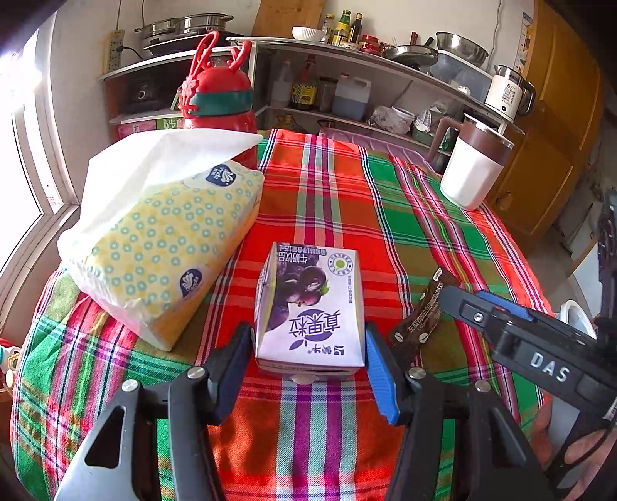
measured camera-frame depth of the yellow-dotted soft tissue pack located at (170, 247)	11.1cm.
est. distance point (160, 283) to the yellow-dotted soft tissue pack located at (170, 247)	2.1cm.
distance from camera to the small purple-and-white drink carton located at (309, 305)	11.2cm.
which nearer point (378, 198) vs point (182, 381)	Point (182, 381).
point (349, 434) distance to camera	10.5cm.
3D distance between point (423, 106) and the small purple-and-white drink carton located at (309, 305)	135.0cm.
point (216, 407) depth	6.3cm.
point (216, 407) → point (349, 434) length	8.2cm.
